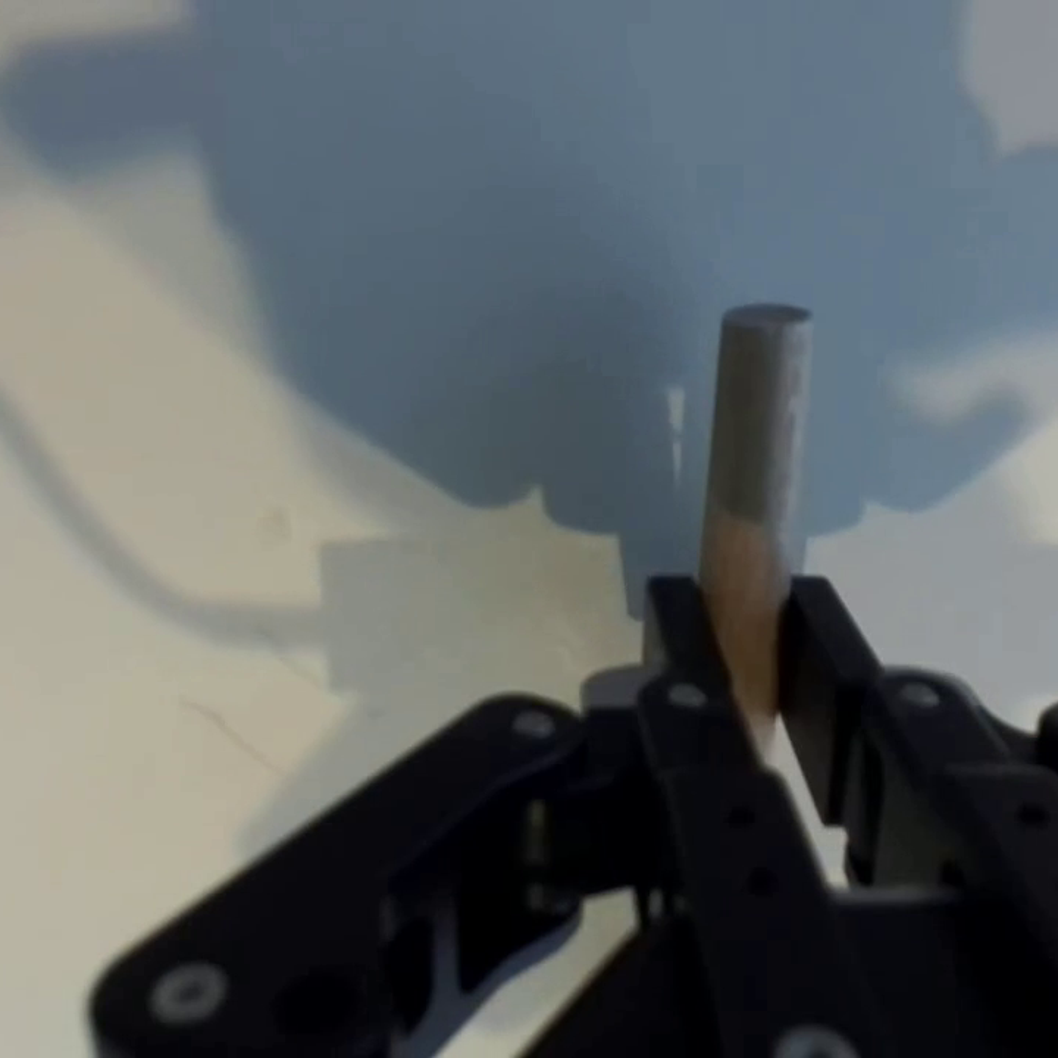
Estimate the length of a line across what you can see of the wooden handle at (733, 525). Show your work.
Actual span ≈ 1.2 cm
Edges: (703, 523), (789, 531)
Span in the image = sqrt((789 - 703)^2 + (531 - 523)^2) = 86 px
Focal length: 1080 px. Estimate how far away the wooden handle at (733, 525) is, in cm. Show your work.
Depth = focal length * actual span / span in the image = 1080 * 1.2 / 86 = 15.1 cm
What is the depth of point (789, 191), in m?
0.156
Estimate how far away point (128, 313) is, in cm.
16.1
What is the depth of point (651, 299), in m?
0.162
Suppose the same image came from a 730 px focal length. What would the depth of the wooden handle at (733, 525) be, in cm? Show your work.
Depth = focal length * actual span / span in the image = 730 * 1.2 / 86 = 10.2 cm
